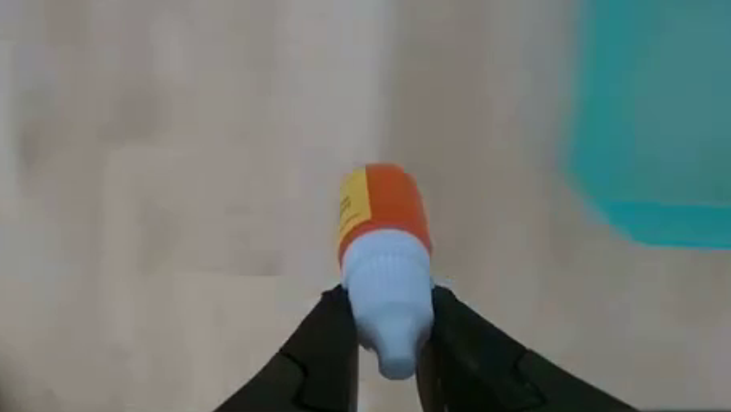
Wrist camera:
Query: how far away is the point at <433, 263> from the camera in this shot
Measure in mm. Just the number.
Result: 256
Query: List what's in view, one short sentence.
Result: An orange bottle with a white cap and yellow label, black gripper fingers, and a teal container at the right edge.
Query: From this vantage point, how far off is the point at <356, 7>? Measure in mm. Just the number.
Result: 240
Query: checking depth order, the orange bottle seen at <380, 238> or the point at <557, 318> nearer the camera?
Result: orange bottle seen at <380, 238>
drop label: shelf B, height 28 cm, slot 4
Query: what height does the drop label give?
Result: 28 cm
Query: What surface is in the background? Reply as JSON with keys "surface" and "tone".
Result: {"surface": "wood-look planks", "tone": "pale beige"}
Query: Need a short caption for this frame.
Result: Gripper holding a small bottle
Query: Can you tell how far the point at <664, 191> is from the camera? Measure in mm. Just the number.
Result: 244
